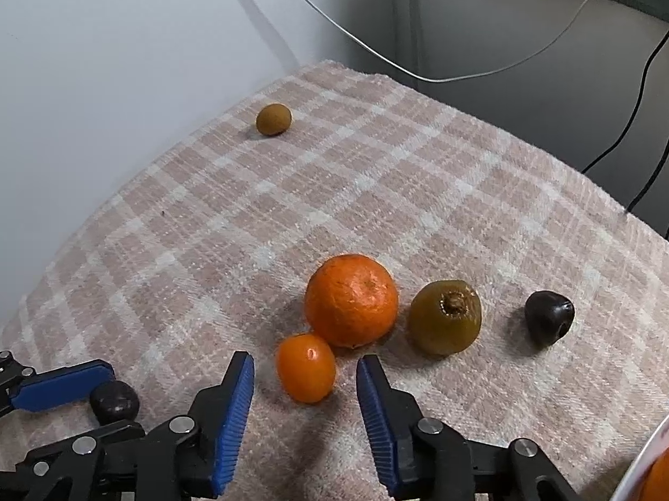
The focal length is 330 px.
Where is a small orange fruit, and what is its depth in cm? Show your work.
Pixel: (306, 374)
Opposite edges: (277, 374), (336, 364)
Apparent size = √((336 − 277)² + (374 − 364)²) = 60 px
Physical size ≈ 2.3 cm
Distance = focal length × physical size ÷ apparent size = 330 × 2.3 ÷ 60 = 12.6 cm
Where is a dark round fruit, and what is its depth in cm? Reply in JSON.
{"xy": [114, 402], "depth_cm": 12.7}
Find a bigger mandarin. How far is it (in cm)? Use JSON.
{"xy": [351, 300], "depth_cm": 12.4}
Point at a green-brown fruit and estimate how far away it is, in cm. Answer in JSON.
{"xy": [446, 317], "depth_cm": 11.8}
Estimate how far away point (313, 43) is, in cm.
28.6
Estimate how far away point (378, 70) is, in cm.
37.2
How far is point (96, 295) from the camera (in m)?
0.18
